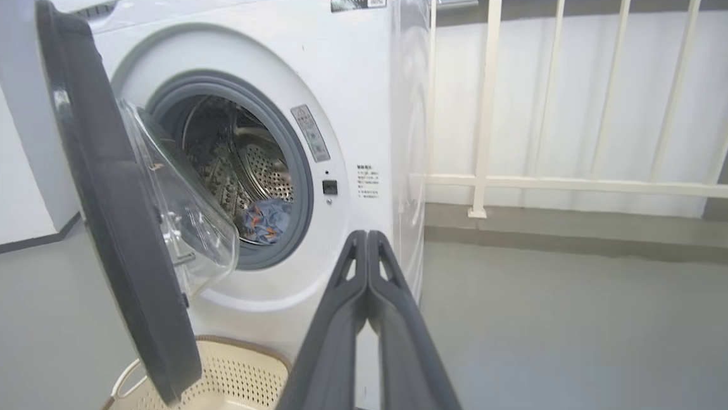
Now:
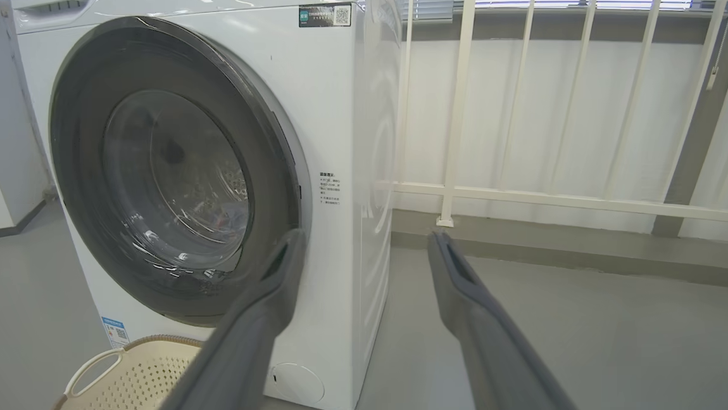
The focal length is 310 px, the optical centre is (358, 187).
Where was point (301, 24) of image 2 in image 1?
[333, 9]
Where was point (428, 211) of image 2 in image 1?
[459, 203]
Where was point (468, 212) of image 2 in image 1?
[501, 202]
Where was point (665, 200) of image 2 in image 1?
[718, 181]
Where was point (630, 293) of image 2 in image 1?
[683, 281]
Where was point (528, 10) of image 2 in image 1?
out of view
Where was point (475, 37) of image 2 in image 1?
[504, 17]
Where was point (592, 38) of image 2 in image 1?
[631, 11]
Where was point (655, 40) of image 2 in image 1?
[702, 9]
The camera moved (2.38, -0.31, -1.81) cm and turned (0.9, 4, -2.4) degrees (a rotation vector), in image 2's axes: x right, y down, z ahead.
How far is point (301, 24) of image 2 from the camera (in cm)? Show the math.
Match in image 1: (333, 9)
Lens distortion: small
Without the rotation = (333, 9) rotated by (-0.9, -4, 2.4) degrees = (319, 13)
Shift in x = 319 − 301 = 18 px
Pixels from centre = 319 − 358 = -39 px
Depth = (focal length × move right − pixels from centre × move ahead) / shift = (310 × 2.38 − (-39) × (-1.81)) / 18 = (737.8 − 70.59) / 18 = 667.21 / 18 = 37.1 cm
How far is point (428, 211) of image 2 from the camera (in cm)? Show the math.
Match in image 1: (459, 203)
Lens distortion: small
Without the rotation = (459, 203) rotated by (-0.9, -4, 2.4) degrees = (435, 211)
Shift in x = 435 − 428 = 7 px, too small to triangulate
Estimated depth ≈ 129.4 cm
